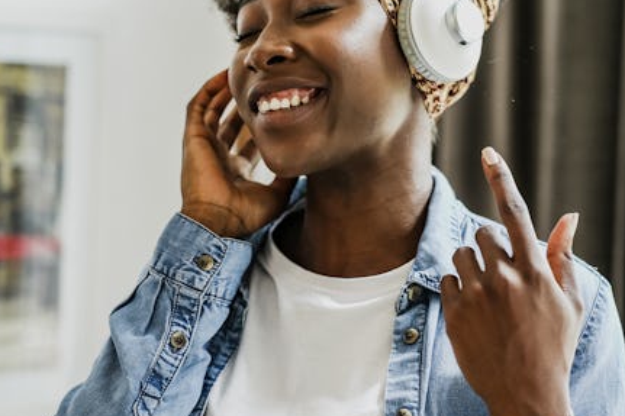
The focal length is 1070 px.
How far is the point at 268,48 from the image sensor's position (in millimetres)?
988

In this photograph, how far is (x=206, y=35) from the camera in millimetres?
1836

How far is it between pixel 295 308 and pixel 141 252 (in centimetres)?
79

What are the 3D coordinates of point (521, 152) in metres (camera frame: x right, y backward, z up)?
(0.29, -1.50, 0.08)

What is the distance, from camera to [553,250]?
0.88 m

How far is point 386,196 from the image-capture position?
41.7 inches

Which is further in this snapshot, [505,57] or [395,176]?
[505,57]

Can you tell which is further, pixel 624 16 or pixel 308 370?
pixel 624 16

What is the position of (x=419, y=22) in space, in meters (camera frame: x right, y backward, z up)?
(0.10, -0.99, 0.17)

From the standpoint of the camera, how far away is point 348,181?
1.05 meters

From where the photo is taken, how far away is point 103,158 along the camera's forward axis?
5.74 ft

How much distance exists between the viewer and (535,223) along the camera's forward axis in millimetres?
1466

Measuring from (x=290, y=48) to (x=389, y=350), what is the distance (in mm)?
295

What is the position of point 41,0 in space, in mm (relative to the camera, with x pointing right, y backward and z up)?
(-427, -1669, 326)

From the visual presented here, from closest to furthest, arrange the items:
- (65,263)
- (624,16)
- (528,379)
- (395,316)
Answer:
1. (528,379)
2. (395,316)
3. (624,16)
4. (65,263)

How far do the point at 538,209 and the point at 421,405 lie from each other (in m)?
0.55

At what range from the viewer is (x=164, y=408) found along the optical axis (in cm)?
104

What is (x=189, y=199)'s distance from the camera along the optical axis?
3.76 ft

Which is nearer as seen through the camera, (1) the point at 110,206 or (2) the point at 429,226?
(2) the point at 429,226

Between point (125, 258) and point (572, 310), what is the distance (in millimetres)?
1073

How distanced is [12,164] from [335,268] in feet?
2.59

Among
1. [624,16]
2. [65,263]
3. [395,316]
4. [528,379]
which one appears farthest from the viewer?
[65,263]

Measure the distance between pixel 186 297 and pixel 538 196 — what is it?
57 cm
